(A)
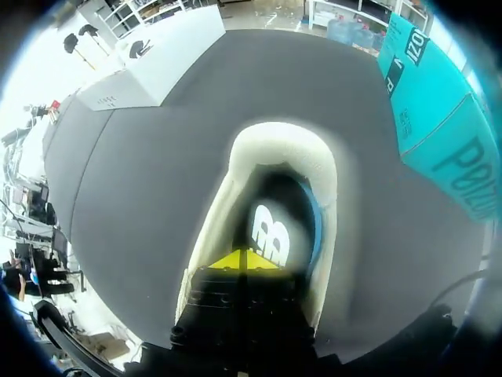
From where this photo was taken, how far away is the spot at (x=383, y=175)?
14.9 centimetres
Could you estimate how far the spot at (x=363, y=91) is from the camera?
17.9 centimetres
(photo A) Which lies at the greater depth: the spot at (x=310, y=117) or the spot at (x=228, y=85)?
the spot at (x=228, y=85)
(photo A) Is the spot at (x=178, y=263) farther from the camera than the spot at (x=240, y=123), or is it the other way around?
the spot at (x=240, y=123)
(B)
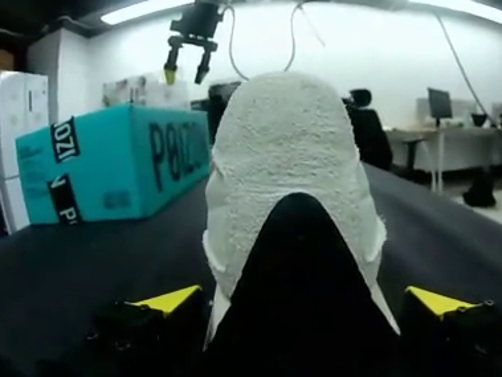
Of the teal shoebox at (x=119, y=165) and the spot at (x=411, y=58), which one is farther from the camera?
the spot at (x=411, y=58)
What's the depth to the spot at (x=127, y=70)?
320.0 centimetres
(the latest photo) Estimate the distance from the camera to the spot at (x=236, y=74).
297.3 centimetres
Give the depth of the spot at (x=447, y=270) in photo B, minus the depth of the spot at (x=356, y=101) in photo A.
-2.7 centimetres
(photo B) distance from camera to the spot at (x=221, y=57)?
299.8 centimetres
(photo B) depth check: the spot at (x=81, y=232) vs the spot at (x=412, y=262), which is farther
the spot at (x=81, y=232)
